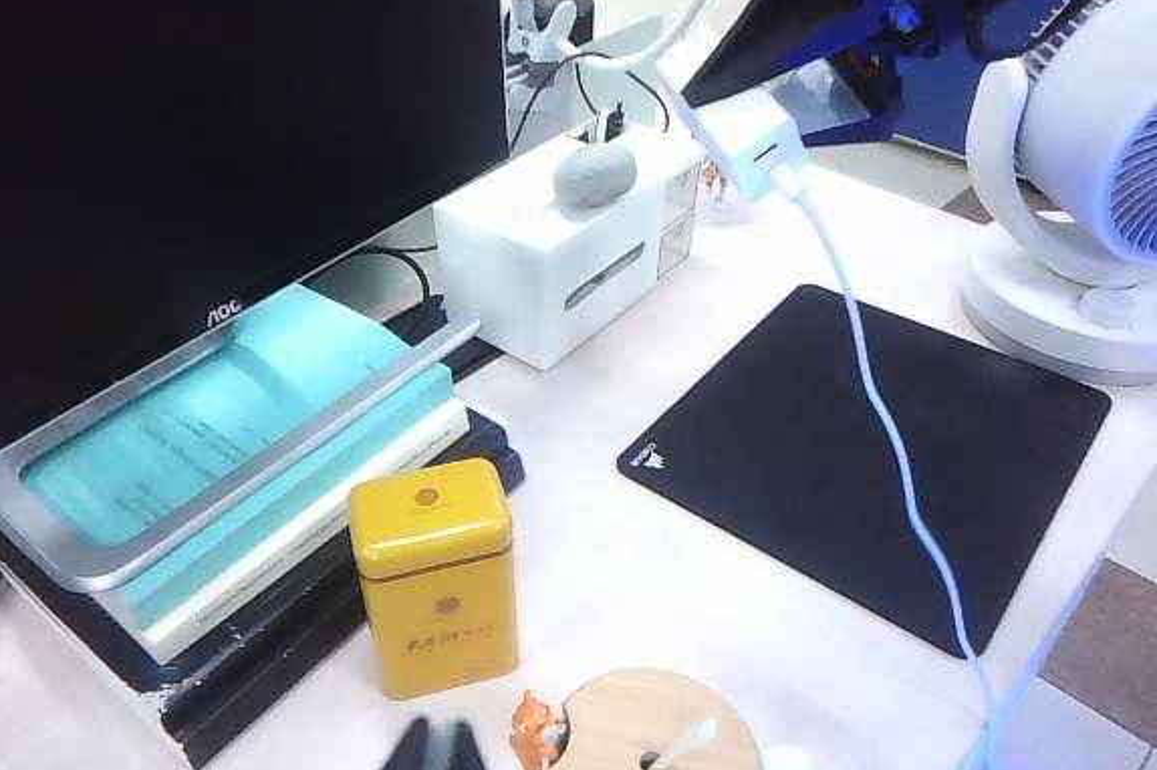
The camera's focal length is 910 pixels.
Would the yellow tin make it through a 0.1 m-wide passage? yes
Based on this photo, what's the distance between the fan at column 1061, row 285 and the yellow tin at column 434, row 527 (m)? 0.605 m
